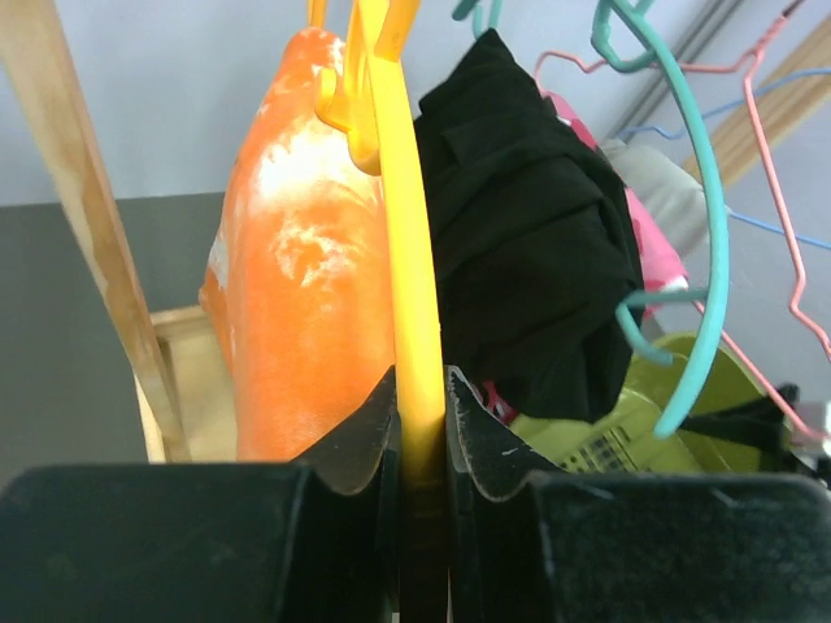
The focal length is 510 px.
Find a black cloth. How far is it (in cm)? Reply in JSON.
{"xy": [535, 247], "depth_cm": 28.4}
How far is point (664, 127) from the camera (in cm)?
85.3
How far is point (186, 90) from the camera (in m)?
0.578
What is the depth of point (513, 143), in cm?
31.7
